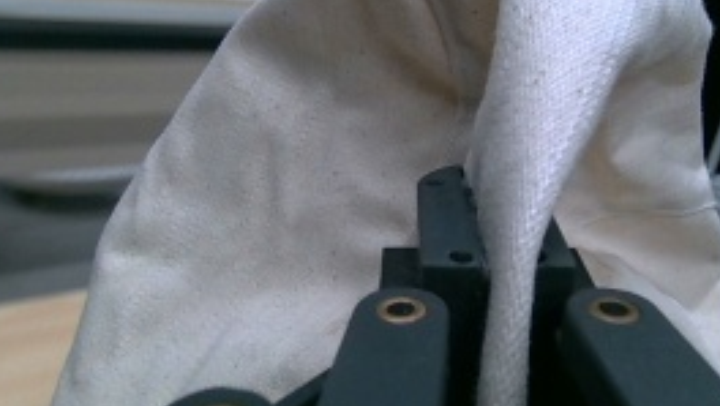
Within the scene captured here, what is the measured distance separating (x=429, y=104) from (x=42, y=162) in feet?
4.401

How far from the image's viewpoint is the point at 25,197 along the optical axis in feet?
5.758

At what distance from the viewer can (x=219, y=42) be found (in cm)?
113.8

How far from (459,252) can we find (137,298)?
0.097m

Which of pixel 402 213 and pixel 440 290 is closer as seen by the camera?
pixel 440 290

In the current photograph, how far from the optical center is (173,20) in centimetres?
131.6

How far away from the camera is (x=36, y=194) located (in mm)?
1761

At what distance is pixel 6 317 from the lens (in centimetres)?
50.4

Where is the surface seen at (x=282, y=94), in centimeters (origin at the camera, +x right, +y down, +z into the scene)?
(-2.1, -3.0, 16.2)

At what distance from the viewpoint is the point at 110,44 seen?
1109 millimetres

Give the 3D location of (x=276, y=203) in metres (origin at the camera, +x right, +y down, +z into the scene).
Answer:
(-0.022, 0.000, 0.161)

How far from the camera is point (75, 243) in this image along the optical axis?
68.70 inches

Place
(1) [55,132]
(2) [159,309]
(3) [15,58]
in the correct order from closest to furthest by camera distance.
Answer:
(2) [159,309] → (3) [15,58] → (1) [55,132]

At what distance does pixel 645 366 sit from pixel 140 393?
110mm

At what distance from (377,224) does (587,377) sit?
0.324 feet

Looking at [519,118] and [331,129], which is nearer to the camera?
[519,118]

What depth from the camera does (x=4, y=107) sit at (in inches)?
48.21
